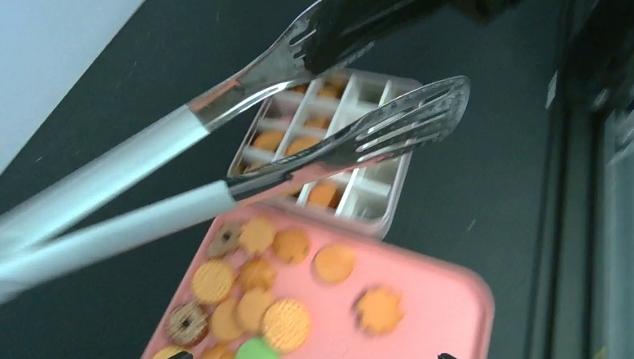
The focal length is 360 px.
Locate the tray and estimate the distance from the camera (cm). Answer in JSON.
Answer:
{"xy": [438, 321], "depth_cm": 33.8}

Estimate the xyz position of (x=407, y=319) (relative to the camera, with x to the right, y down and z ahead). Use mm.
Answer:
(87, 135, 342)

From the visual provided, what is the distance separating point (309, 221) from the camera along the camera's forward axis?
40.0cm

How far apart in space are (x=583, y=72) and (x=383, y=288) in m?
0.36

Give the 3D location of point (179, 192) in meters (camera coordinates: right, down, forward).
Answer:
(-0.176, 0.017, 0.453)

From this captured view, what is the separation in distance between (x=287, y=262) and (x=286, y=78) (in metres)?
0.24

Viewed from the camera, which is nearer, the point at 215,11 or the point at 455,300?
the point at 455,300

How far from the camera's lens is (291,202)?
15.45 inches

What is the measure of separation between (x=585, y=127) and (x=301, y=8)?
1.468 feet

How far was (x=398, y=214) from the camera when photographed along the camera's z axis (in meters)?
0.40

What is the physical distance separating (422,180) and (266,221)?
0.607ft

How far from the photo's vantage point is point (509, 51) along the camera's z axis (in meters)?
0.48

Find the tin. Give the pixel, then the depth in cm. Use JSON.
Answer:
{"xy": [365, 215], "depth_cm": 38.5}

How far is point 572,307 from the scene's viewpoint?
0.33 metres

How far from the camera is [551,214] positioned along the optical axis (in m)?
0.37

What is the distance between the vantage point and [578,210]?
0.36 m

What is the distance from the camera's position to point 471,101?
45.2cm

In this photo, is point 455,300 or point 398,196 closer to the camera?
point 455,300

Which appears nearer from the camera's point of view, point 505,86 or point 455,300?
point 455,300
